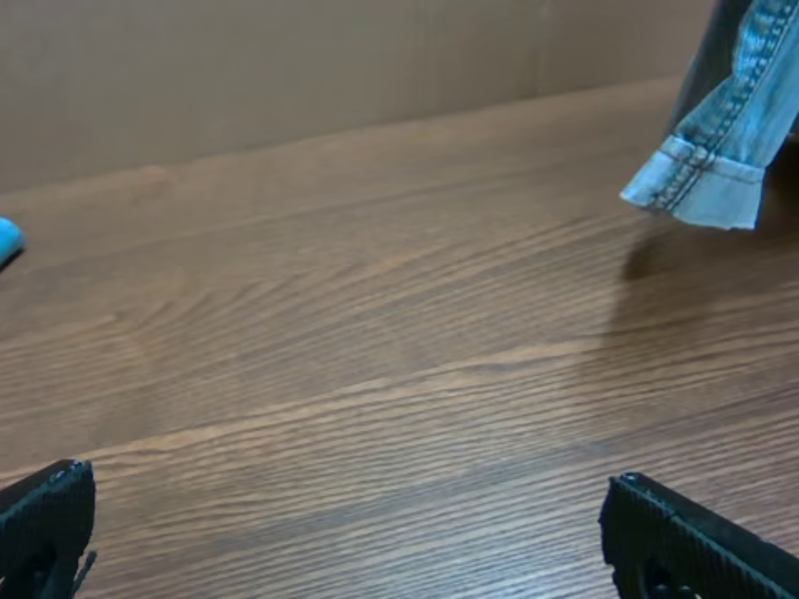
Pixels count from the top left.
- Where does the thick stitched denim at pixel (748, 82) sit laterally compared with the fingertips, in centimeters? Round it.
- right 20 centimeters
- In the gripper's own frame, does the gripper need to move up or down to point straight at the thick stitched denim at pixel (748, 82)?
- up
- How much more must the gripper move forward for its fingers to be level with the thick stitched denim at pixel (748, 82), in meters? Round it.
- around 0.22 meters
